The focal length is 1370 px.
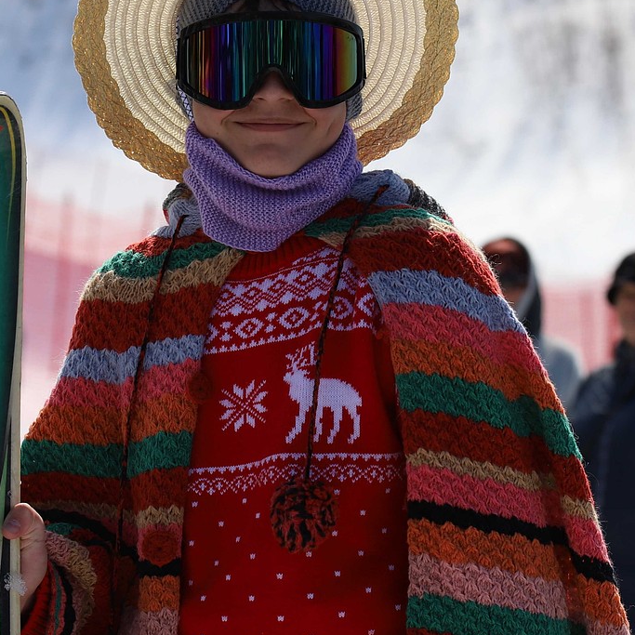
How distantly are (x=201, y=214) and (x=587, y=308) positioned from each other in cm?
1118

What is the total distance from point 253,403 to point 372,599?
0.92 ft

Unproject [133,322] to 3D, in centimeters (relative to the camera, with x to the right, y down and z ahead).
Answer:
(-25, 1, 186)

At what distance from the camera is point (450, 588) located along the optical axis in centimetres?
160

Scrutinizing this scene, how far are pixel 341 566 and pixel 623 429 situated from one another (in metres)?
2.31

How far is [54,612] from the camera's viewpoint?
5.77ft

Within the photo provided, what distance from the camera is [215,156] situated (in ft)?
5.86

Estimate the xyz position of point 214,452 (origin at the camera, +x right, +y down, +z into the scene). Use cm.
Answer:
(-13, 17, 176)

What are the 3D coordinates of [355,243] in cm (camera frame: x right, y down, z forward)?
(5, -10, 176)

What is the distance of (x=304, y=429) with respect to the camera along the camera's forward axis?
1704 millimetres

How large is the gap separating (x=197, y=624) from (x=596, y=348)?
11.2m

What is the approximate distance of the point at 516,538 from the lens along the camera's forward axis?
1.62 meters

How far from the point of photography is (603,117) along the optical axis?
2341cm

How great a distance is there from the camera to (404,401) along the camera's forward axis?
5.44ft

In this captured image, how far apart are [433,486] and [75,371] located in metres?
0.54

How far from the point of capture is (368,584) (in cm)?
169

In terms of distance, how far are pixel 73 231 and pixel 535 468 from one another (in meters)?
10.9

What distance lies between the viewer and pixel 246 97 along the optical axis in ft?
5.83
